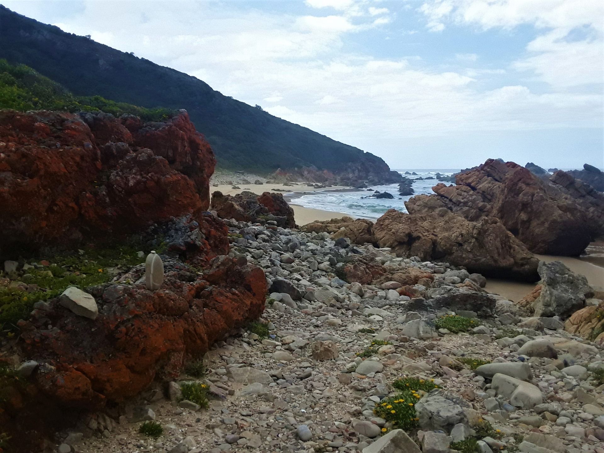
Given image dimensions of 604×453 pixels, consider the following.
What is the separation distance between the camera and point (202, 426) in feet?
14.7

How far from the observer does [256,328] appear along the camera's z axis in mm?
7086

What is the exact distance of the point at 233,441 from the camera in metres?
4.30

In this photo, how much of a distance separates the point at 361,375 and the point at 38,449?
3.68 metres

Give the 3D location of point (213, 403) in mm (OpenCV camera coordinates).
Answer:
(-1001, 1993, 4949)

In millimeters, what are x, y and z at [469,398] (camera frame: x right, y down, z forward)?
(2013, 2066, 5289)

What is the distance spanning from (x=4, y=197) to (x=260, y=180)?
57789 mm

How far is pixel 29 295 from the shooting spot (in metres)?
4.79

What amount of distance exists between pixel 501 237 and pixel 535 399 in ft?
39.7

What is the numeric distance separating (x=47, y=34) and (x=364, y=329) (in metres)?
84.0

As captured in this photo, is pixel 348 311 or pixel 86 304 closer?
pixel 86 304

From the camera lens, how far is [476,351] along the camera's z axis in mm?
6887

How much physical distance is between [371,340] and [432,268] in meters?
8.16

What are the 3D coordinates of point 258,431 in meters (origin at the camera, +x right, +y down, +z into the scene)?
(-0.45, 2.10, 4.50)

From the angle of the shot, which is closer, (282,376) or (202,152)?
(282,376)

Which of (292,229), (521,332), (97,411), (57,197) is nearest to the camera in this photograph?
(97,411)

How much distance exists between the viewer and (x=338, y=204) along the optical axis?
4275 cm

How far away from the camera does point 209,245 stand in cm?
802

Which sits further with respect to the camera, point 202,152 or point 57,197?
point 202,152

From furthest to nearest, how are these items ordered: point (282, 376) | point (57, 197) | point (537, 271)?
1. point (537, 271)
2. point (57, 197)
3. point (282, 376)

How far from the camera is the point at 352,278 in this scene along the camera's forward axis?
11680 mm

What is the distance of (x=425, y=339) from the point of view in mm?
7418

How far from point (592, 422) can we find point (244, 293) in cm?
477
